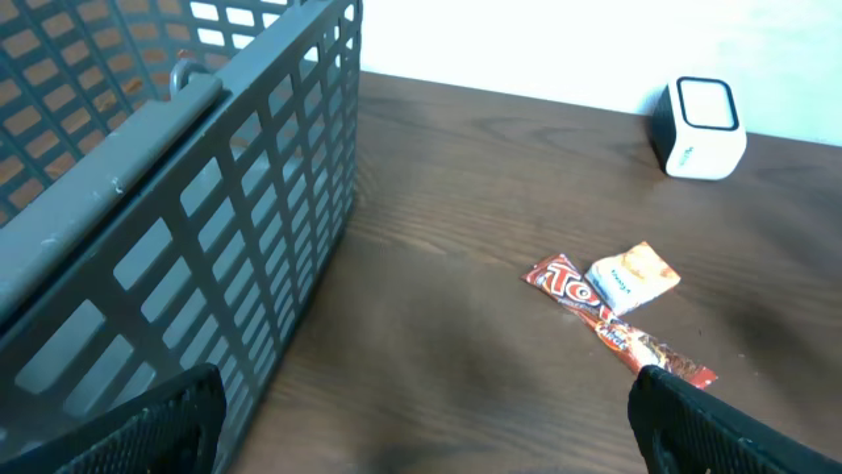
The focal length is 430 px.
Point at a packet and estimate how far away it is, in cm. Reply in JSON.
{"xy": [629, 277], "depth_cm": 40.5}
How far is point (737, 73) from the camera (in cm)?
57.8
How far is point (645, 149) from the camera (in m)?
0.588
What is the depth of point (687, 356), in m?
0.390
